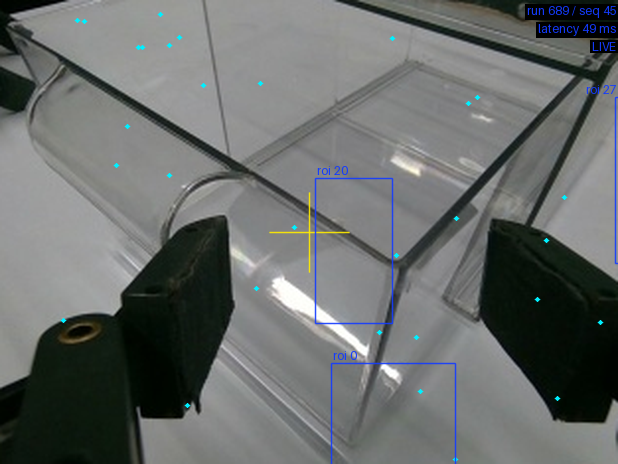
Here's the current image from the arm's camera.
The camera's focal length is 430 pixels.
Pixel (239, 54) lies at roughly 20 cm from the camera.
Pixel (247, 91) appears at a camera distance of 22 cm.
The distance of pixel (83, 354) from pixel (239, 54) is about 17 cm.
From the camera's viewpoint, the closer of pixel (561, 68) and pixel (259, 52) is pixel (561, 68).
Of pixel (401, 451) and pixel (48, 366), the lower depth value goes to pixel (48, 366).
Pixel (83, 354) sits 6 cm from the camera.
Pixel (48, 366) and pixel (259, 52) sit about 18 cm from each other.
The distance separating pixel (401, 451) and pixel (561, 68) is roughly 13 cm.
